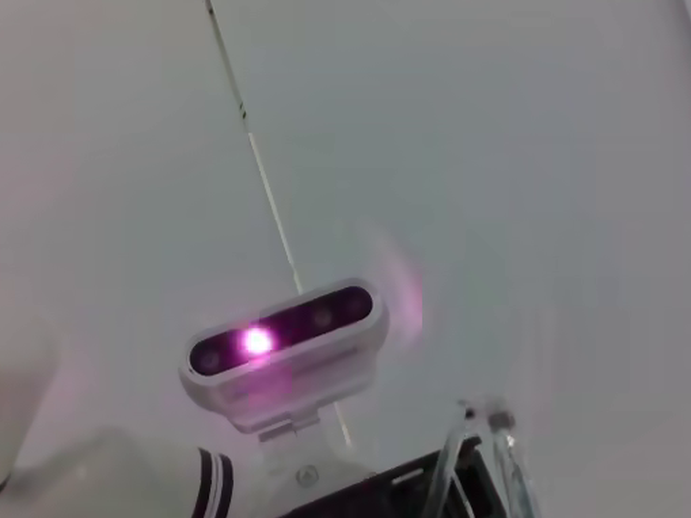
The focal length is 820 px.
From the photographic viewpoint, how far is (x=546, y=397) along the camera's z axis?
25.16 inches

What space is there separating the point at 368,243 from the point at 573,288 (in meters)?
0.164

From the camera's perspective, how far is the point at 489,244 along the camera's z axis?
2.100ft

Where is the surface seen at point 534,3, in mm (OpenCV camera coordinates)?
(147, -199, 651)

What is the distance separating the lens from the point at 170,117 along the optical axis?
0.626 metres

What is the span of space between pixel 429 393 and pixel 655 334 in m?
0.184

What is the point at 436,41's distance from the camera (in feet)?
2.114

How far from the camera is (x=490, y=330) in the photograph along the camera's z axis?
0.637 meters

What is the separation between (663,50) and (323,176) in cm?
28.5

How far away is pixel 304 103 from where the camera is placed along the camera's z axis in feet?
2.079

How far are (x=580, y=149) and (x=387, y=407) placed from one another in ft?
0.824

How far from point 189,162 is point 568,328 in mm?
319

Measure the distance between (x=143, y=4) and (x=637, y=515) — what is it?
0.546m

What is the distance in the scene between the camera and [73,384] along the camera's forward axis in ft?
2.006

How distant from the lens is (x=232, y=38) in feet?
2.072

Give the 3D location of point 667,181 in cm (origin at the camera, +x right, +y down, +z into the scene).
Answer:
(25.2, -6.1, 65.3)

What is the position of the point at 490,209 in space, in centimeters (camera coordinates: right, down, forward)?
(11.3, -3.9, 64.1)

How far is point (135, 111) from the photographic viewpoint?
624 millimetres
